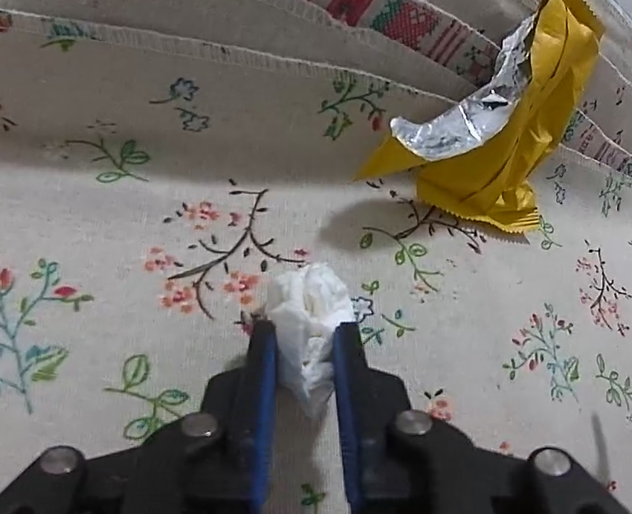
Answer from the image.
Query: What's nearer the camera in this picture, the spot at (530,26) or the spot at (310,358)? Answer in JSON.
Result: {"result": "spot at (310,358)"}
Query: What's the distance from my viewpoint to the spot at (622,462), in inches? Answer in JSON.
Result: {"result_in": 6.4}
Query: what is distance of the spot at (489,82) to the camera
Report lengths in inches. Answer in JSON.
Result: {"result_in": 7.0}
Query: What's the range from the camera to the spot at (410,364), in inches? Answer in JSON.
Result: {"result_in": 5.9}
